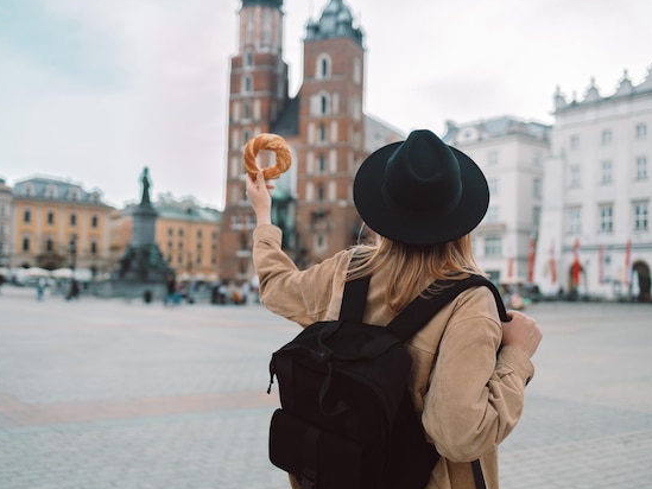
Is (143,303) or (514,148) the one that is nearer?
(143,303)

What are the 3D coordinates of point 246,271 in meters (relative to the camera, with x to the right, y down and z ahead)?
(-7.96, 2.67, 69.05)

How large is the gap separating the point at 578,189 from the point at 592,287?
7119mm

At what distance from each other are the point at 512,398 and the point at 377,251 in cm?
57

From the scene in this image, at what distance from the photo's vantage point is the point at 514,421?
1.76 meters

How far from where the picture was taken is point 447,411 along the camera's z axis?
171cm

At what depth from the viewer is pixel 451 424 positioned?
1.70 meters

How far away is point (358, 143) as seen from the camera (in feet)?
228

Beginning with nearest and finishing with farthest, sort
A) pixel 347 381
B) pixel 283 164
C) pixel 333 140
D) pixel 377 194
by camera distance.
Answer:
pixel 347 381 < pixel 377 194 < pixel 283 164 < pixel 333 140

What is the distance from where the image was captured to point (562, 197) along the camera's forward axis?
167 feet

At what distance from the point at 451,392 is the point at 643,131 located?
47.6 meters

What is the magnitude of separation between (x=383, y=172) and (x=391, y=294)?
14.8 inches

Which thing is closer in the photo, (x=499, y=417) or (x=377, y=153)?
(x=499, y=417)

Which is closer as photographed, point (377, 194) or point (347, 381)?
point (347, 381)

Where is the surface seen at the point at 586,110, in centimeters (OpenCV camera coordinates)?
(1820, -935, 4837)

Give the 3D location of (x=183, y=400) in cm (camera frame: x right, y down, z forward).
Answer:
(-165, 180, 797)

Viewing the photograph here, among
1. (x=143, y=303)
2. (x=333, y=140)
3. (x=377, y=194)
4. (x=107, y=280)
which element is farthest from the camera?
(x=333, y=140)

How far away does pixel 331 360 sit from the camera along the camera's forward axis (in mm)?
1776

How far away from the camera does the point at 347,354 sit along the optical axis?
1.76 m

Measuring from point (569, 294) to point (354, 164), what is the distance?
2827 centimetres

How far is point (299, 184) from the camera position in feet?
228

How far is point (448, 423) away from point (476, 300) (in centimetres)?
32

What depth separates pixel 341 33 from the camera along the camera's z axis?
68.3m
